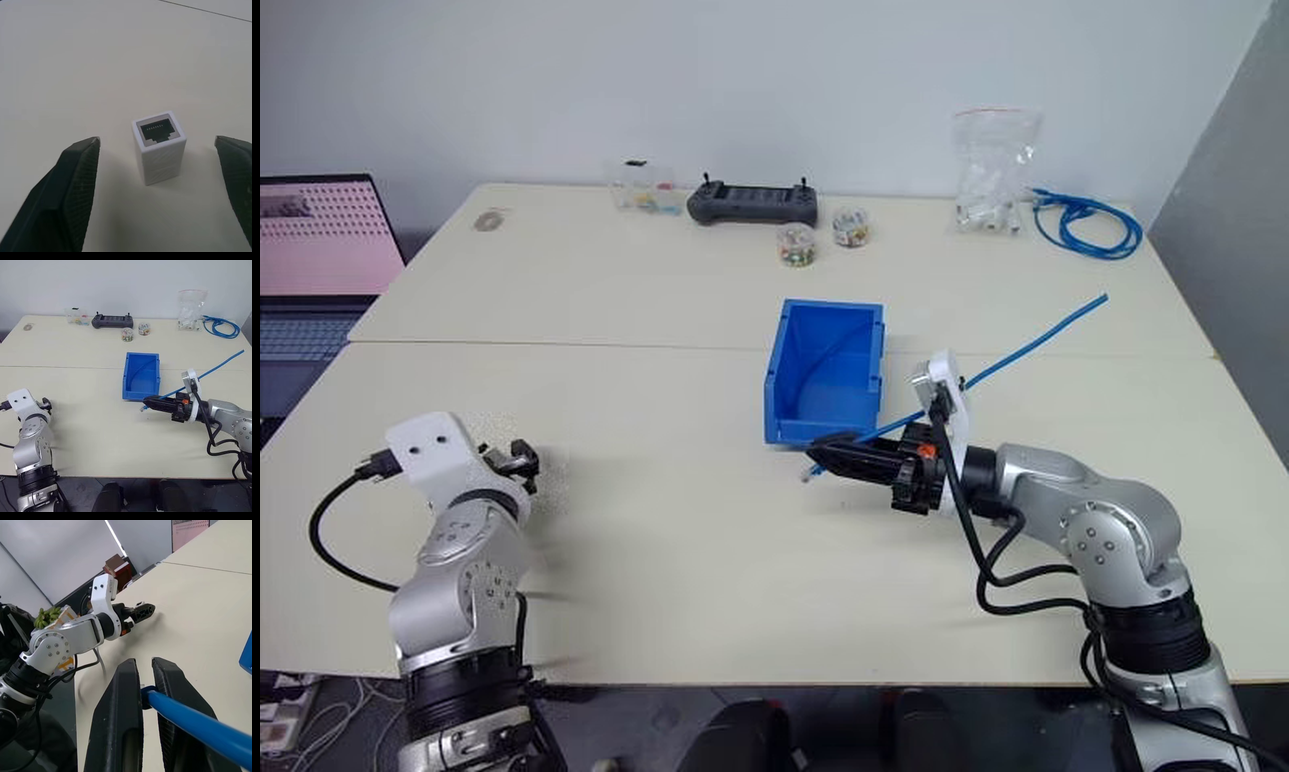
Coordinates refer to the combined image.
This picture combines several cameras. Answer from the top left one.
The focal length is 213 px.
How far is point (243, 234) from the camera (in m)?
0.083
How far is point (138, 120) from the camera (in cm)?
9.9
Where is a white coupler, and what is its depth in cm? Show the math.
Position in the image: (159, 146)
Edges: (139, 152), (185, 142)
Size in pixels = √((185 − 139)² + (152 − 142)²) = 47 px
Physical size ≈ 2.0 cm
Depth = focal length × physical size / size in pixels = 213 × 2.0 / 47 = 9.1 cm
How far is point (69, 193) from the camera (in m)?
0.061
